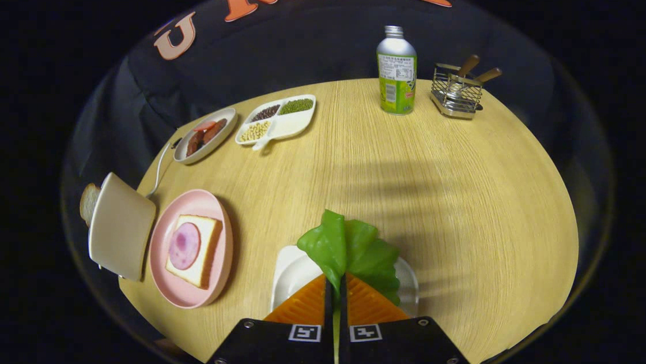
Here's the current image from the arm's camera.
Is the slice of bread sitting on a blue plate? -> No, the plate is pink.
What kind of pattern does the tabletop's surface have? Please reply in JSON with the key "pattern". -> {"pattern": "wood grain"}
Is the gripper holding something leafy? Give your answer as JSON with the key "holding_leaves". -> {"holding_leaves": "yes"}
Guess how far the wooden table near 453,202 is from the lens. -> I'd say 17.6 cm.
